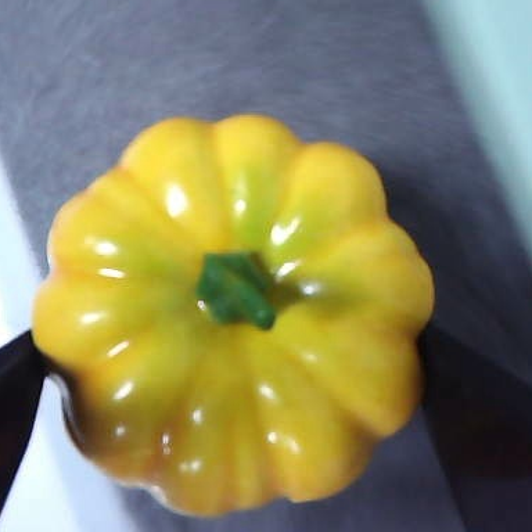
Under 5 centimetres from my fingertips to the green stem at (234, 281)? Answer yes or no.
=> yes
